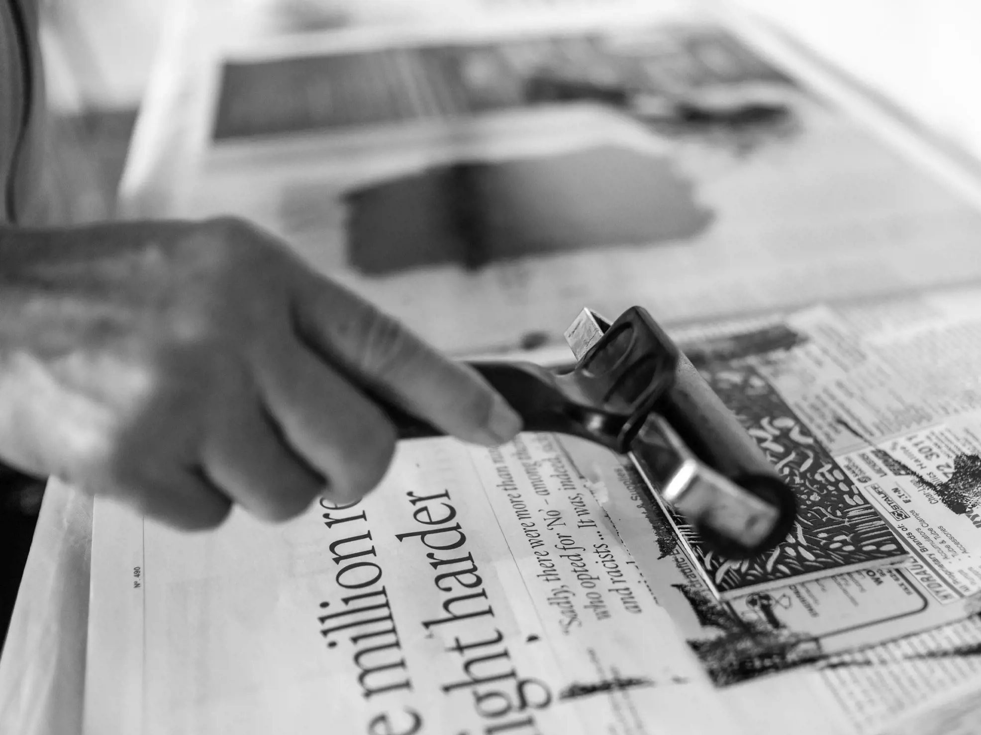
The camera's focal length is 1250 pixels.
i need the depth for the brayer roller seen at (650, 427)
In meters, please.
It's 0.38 meters away.
